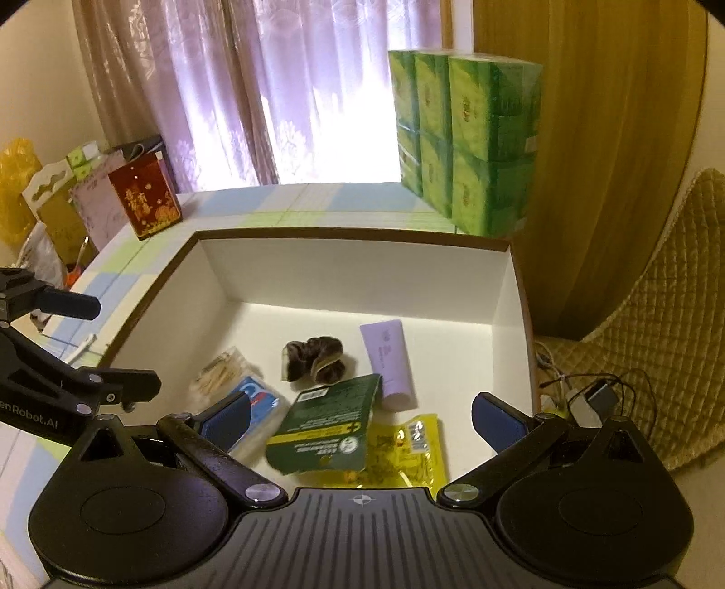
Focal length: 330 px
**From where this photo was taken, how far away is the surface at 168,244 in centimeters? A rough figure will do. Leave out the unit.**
56

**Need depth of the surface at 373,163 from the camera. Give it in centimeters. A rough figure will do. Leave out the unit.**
141

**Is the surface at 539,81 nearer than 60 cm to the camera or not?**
Yes

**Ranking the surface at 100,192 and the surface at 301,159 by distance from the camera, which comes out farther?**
surface at 301,159

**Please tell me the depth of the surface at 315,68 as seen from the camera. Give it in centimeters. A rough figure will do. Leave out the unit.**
113

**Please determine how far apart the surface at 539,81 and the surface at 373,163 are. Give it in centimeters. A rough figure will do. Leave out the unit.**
119

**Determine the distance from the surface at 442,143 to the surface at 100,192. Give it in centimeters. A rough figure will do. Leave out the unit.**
130

